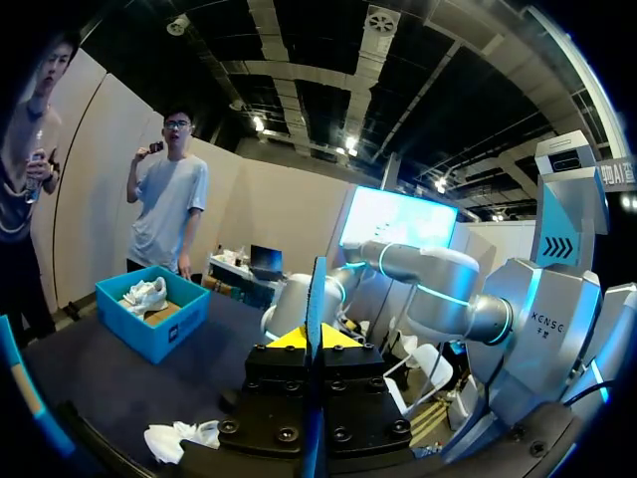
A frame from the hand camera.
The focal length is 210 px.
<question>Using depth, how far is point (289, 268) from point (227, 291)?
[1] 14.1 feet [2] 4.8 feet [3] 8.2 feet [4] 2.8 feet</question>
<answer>[4]</answer>
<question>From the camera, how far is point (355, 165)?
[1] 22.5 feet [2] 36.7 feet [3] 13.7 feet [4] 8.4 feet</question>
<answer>[1]</answer>
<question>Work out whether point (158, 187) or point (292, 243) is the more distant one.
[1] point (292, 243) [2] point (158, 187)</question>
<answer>[1]</answer>
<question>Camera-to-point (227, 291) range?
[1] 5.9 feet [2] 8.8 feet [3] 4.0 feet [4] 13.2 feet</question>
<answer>[1]</answer>
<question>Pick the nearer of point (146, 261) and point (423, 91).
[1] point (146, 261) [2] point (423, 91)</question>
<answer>[1]</answer>
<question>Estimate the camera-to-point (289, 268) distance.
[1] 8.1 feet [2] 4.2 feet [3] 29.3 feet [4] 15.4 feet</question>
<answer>[1]</answer>
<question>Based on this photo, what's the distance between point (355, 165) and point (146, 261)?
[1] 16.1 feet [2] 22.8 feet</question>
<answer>[2]</answer>
